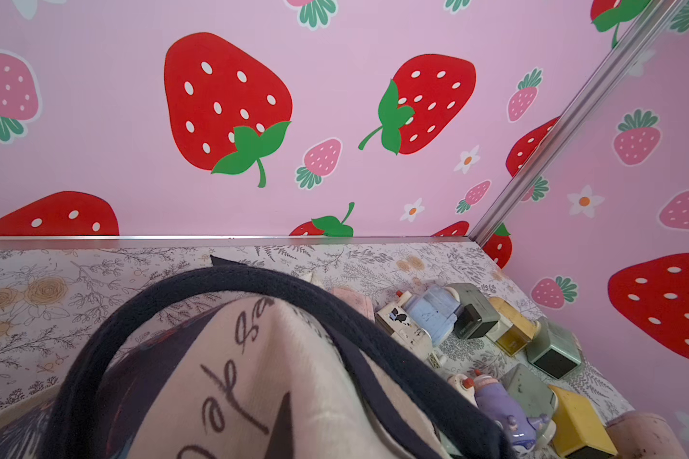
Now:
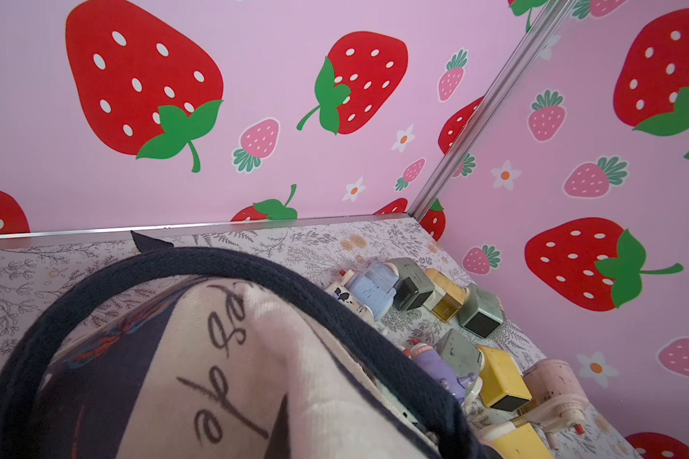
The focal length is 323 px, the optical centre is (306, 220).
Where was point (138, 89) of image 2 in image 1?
[218, 111]
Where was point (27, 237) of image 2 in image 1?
[117, 239]
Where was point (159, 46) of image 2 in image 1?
[239, 73]
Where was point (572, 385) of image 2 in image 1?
[671, 446]
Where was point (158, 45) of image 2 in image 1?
[239, 73]
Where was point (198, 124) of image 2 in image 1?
[267, 143]
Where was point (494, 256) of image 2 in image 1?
[570, 289]
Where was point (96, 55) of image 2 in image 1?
[187, 83]
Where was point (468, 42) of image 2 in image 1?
[543, 61]
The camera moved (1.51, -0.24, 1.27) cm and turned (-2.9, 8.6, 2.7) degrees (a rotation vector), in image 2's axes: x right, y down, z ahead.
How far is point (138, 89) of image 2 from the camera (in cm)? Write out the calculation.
Same point in image 1: (218, 111)
Lens distortion: small, but non-square pixels can throw off triangulation
Estimated depth: about 37.4 cm
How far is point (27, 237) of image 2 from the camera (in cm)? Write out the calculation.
Same point in image 1: (117, 239)
Lens distortion: small
Without the rotation = (117, 239) rotated by (2.9, -8.6, -2.7) degrees = (47, 235)
Shift in x = 47 - 27 = 20 px
Pixels from centre = 47 - 306 = -259 px
Depth = (focal length * move right - pixels from centre * move ahead) / shift = (323 * 1.51 - (-259) * 1.27) / 20 = (487.73 - (-328.93)) / 20 = 816.66 / 20 = 40.8 cm
